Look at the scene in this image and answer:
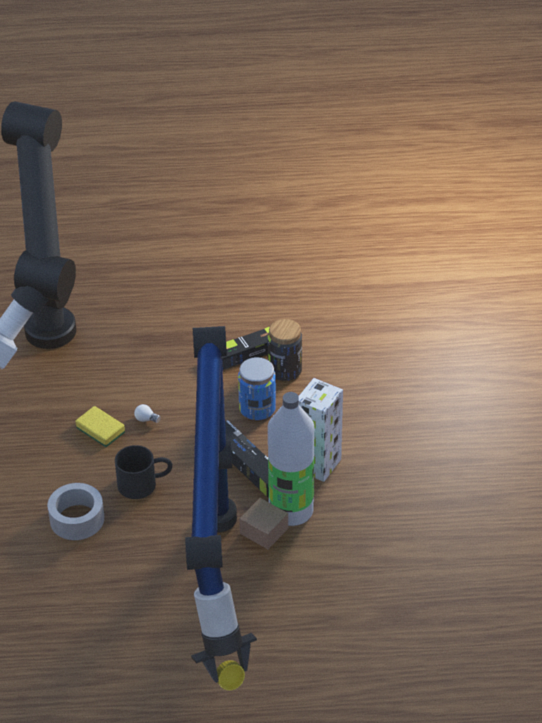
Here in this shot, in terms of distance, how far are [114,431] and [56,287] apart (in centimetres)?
36.2

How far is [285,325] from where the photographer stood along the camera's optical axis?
3.50 metres

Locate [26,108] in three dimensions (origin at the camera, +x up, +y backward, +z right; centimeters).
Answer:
(50.5, -330.5, -48.8)

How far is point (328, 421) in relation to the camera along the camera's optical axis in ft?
10.62

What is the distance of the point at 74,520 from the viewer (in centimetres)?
321.1

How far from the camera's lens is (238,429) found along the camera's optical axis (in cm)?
344.9

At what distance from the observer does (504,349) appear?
361.7cm

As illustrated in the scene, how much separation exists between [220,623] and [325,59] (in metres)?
2.10

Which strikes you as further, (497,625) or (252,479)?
(252,479)

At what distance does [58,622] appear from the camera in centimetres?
309.2

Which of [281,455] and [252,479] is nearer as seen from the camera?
[281,455]

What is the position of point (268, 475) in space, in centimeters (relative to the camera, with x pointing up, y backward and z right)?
(-22.1, -322.0, -0.5)

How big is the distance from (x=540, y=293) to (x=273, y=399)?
0.71 metres

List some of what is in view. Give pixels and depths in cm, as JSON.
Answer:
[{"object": "sponge", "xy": [100, 426], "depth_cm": 342.6}, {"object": "bottle", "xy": [291, 460], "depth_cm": 312.8}]

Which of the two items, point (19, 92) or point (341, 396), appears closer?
point (341, 396)

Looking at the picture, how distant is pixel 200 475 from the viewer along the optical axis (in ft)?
9.25

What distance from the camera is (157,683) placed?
2.99 meters

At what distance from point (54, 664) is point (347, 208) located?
4.748 ft
